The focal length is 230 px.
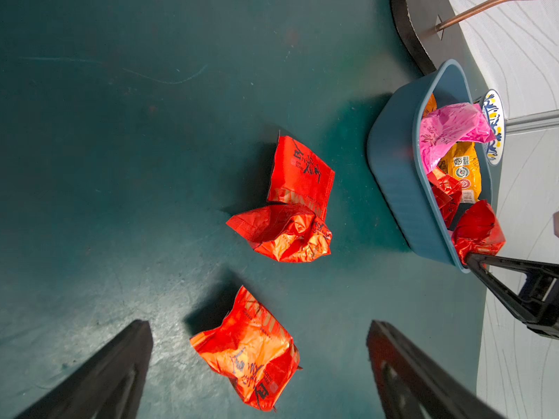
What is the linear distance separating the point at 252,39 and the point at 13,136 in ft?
0.580

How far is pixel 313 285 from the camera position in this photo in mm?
254

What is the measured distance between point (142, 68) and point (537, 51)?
0.758 meters

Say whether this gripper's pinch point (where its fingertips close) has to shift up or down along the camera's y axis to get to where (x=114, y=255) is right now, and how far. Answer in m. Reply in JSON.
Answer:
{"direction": "up", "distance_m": 0.021}

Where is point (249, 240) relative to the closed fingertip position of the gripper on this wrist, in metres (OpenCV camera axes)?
(-0.016, -0.027, 0.081)

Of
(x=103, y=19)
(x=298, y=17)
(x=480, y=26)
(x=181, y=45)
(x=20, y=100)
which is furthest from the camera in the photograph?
(x=480, y=26)

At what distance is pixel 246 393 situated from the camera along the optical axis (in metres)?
0.177

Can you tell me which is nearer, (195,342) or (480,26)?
(195,342)

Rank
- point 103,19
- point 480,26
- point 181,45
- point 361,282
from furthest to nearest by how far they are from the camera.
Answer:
point 480,26 > point 361,282 > point 181,45 > point 103,19

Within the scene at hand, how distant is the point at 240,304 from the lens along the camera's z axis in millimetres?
181

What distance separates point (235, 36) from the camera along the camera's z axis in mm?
189

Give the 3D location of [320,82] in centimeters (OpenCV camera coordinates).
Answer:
(4.2, -12.5, 24.9)

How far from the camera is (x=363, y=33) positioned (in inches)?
11.37

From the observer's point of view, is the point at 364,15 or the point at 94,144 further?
the point at 364,15

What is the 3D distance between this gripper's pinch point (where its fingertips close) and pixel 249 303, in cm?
9.1

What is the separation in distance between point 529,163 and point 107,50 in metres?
0.924

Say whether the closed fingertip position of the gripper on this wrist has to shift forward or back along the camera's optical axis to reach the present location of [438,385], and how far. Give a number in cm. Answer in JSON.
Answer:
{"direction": "back", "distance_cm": 3.0}

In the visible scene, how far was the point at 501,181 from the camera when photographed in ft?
2.268

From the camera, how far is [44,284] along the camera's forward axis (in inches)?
4.88

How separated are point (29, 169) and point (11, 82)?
43mm

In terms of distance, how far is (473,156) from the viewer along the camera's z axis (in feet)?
1.113

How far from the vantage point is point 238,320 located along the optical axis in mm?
177

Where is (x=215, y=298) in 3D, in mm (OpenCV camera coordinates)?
(-52, 67, 187)

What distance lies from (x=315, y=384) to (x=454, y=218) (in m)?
0.274

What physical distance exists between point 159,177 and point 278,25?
6.70 inches

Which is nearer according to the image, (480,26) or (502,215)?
(480,26)

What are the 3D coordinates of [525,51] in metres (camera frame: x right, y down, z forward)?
(0.512, -0.311, 0.525)
